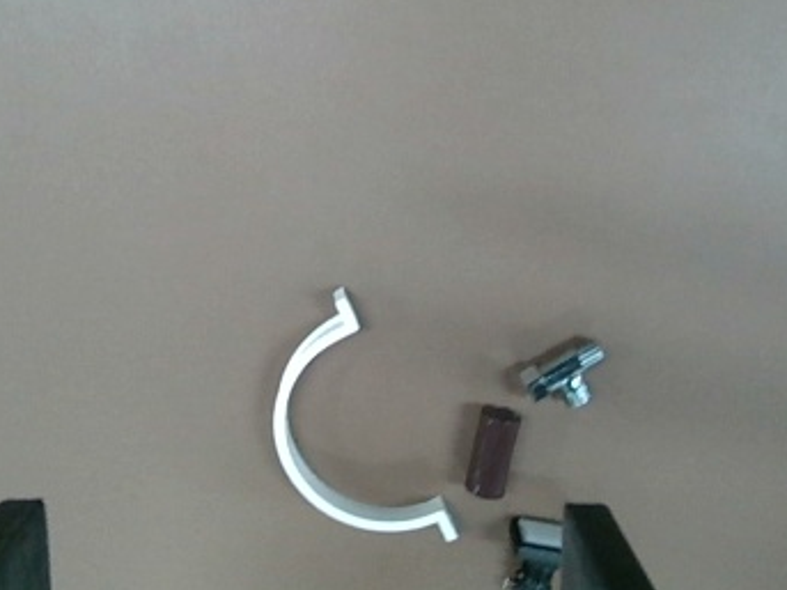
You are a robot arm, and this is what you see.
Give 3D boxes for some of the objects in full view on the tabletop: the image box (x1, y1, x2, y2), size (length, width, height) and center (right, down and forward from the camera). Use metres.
silver metal fitting: [519, 337, 606, 409]; [0.050, 0.050, 0.020]; [0.119, 0.051, 0.644] m
white curved plastic part: [273, 287, 459, 542]; [0.197, 0.095, 0.023]; [-0.036, 0.099, 0.649] m

